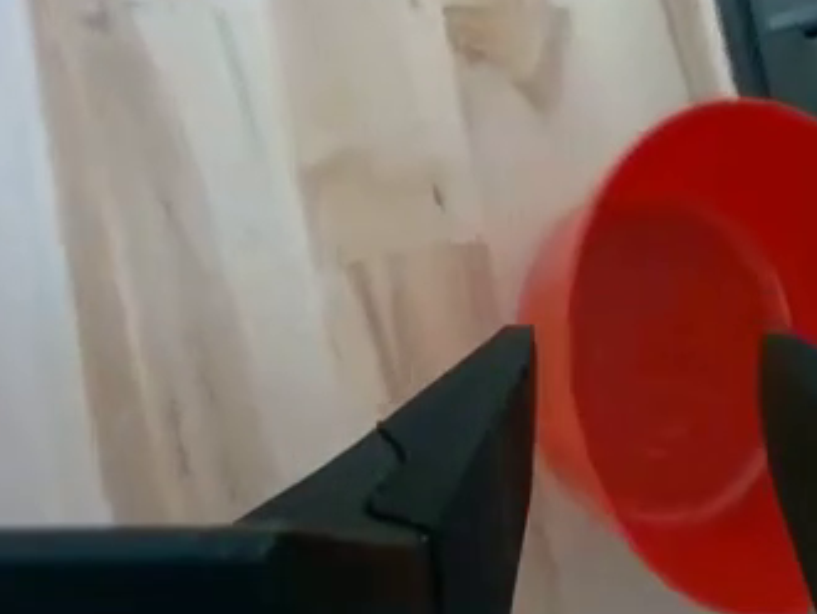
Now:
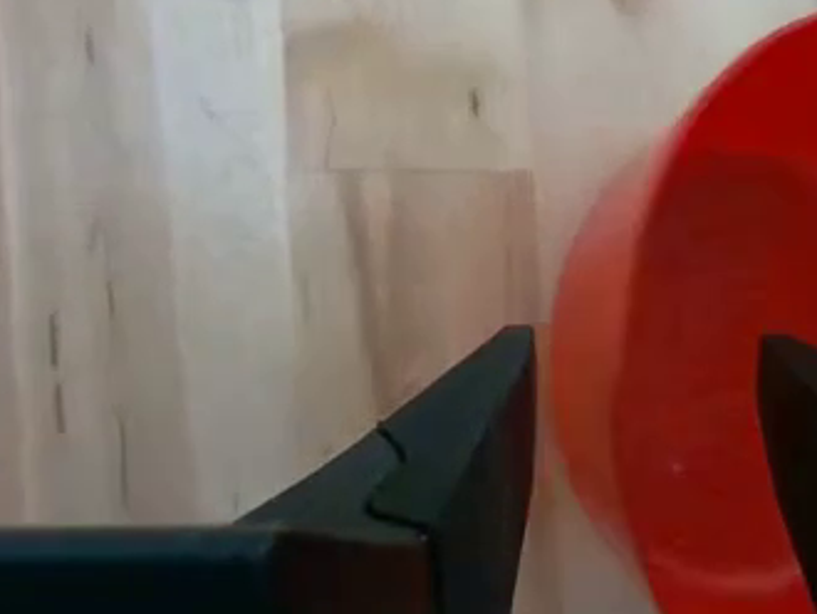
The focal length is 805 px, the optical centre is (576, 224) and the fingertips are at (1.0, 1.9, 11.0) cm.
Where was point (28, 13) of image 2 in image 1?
[121, 187]
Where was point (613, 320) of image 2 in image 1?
[562, 342]
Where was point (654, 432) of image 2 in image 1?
[605, 420]
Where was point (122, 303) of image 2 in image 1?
[215, 381]
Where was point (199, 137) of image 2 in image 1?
[248, 256]
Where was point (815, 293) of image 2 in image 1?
[707, 297]
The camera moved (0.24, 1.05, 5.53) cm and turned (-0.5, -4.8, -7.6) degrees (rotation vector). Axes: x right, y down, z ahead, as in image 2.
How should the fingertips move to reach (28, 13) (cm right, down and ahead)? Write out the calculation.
Match in image 1: (121, 187)
Lens distortion: small
Without the rotation = (121, 187) rotated by (0.5, 4.8, 7.6) degrees = (215, 129)
Parallax in x = 215 - 28 = 187 px
Pixels from centre = 215 - 576 = -361 px
Depth = (focal length × move right - pixels from centre × move ahead) / parallax = (805 × 0.24 - (-361) × 5.53) / 187 = (193.2 - (-1996.33)) / 187 = 2189.53 / 187 = 11.7 cm
Right of the camera = (x - centre x) × depth / focal length = (28 - 576) × 11.7 / 805 = -8.0 cm
Down from the camera = (y - centre y) × depth / focal length = (13 - 224) × 11.7 / 805 = -3.1 cm
From the fingertips = (right, down, depth) - fingertips = (-8.0, -3.1, 11.7) - (1.0, 1.9, 11.0) = (-9.0, -5.0, 0.7) cm
Would the fingertips close on that exact spot? no
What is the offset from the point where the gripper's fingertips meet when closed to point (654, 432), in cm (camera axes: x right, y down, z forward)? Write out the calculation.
Match in image 1: (605, 420)
Lens distortion: small, but the point shifts too little to triangulate reliably
Depth by eye ≈ 15.3 cm
Right of the camera = (x - centre x) × depth / focal length = (654 - 576) × 15.3 / 805 = 1.5 cm
Down from the camera = (y - centre y) × depth / focal length = (432 - 224) × 15.3 / 805 = 4.0 cm
From the fingertips = (right, down, depth) - fingertips = (1.5, 4.0, 15.3) - (1.0, 1.9, 11.0) = (0.5, 2.1, 4.3) cm
Would the fingertips close on that exact spot? no
